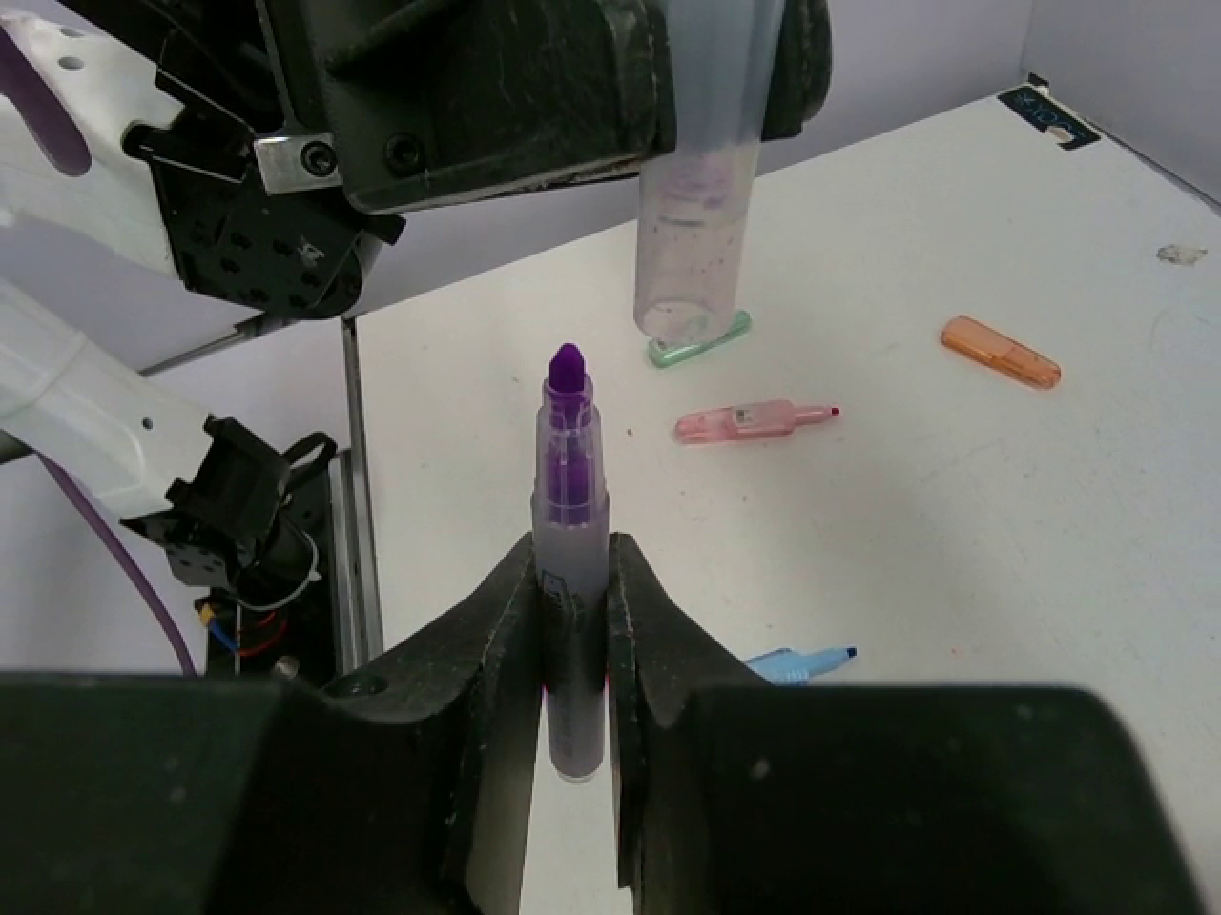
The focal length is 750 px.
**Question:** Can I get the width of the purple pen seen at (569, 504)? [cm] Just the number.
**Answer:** 1.1

